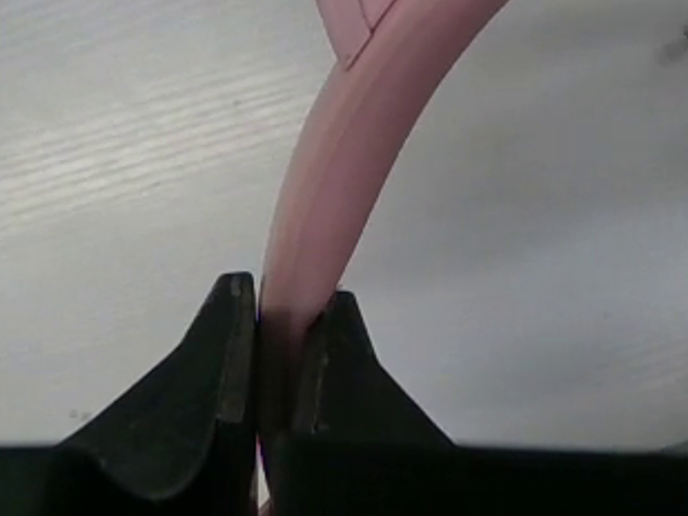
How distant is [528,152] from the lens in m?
0.349

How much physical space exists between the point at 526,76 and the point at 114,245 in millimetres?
178

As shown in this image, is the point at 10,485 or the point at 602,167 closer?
the point at 10,485

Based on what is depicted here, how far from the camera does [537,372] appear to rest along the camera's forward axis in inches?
14.19

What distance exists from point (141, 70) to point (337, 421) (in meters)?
0.281

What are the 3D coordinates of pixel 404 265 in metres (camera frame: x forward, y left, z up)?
(0.354, -0.024, -0.003)

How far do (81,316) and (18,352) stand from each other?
0.099 feet

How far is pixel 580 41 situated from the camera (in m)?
0.343

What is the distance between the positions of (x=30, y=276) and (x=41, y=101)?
0.235ft

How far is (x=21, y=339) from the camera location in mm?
358

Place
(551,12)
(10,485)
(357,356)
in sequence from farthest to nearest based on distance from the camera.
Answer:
(551,12) → (357,356) → (10,485)

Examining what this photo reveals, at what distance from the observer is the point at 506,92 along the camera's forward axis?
0.345m

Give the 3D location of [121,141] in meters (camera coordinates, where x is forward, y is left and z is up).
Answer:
(0.348, 0.089, 0.047)

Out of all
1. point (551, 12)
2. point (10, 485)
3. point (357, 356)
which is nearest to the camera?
point (10, 485)

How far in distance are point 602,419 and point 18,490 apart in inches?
13.87

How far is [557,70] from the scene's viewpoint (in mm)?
344

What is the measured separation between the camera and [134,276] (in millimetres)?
355

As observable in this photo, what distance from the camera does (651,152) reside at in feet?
1.143

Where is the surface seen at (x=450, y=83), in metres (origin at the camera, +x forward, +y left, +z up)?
(0.345, -0.042, 0.069)

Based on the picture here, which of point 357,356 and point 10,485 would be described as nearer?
point 10,485

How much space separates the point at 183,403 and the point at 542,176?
11.06 inches

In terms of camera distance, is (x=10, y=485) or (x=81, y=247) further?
(x=81, y=247)

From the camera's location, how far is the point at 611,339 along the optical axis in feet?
1.176
